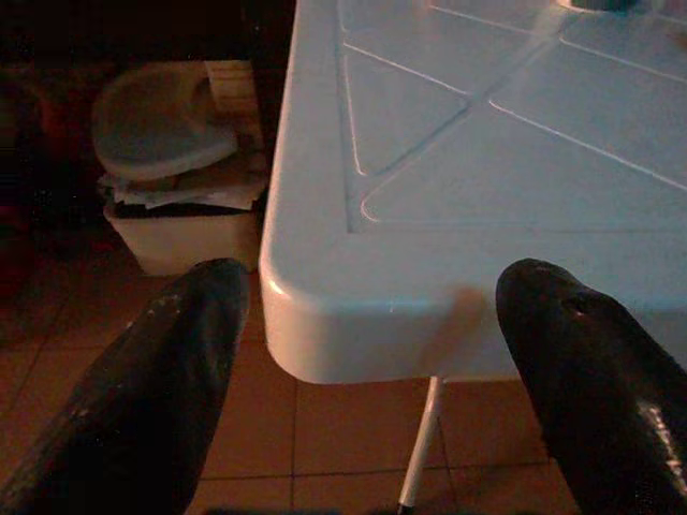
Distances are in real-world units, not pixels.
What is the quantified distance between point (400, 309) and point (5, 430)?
983mm

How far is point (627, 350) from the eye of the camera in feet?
0.209

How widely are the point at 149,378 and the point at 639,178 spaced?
182 mm

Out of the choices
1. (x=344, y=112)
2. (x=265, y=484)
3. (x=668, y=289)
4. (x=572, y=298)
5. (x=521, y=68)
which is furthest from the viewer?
(x=265, y=484)

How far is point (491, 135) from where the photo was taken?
185 mm

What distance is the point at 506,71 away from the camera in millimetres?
233

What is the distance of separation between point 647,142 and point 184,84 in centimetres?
102.5

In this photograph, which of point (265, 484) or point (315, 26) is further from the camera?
point (265, 484)

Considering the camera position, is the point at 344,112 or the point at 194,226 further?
the point at 194,226

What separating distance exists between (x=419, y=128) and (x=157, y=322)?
5.90 inches

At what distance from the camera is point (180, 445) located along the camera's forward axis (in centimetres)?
6.5

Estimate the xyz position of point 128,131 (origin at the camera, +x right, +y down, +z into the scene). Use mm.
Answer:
(-457, -259, 895)

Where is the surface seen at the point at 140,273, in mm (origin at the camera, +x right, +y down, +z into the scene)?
(-486, 39, 1007)

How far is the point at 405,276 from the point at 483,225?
36 millimetres

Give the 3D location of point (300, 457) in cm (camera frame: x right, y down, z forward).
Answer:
(-8.8, 36.2, 77.9)

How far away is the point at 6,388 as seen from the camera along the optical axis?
841 millimetres

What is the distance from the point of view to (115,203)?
33.82 inches

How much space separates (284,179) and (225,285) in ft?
0.272

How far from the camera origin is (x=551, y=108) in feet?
0.670

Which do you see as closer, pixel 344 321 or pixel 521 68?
pixel 344 321

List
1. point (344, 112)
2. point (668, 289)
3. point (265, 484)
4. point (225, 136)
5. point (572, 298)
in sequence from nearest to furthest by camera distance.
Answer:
point (572, 298) < point (668, 289) < point (344, 112) < point (265, 484) < point (225, 136)

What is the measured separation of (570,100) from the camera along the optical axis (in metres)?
0.211

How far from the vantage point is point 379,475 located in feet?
2.517
